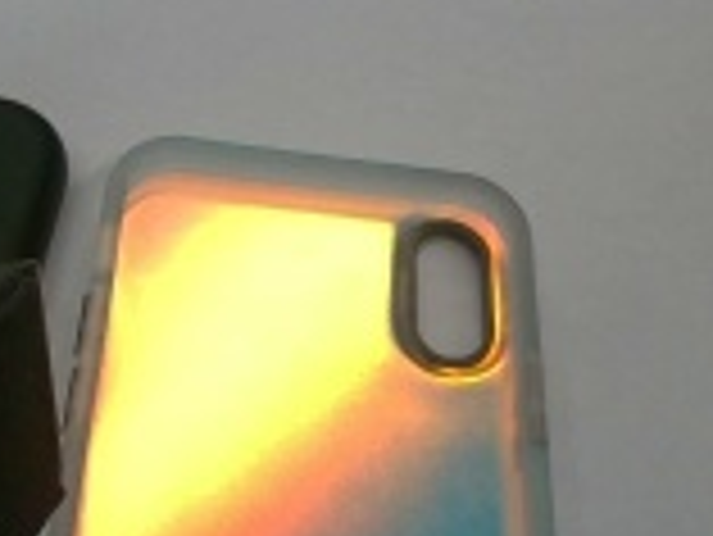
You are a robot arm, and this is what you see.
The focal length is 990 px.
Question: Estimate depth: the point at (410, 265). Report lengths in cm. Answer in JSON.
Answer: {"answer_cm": 18.1}

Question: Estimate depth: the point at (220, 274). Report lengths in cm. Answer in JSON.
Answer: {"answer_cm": 17.2}

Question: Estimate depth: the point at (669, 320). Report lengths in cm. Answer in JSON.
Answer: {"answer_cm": 18.7}

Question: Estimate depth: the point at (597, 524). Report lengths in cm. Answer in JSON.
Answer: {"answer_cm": 16.2}

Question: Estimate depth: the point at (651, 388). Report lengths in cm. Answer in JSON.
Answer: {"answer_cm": 17.9}

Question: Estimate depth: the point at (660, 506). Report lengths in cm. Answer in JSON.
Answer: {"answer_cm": 16.6}

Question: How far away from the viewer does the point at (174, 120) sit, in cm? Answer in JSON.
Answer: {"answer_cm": 18.8}

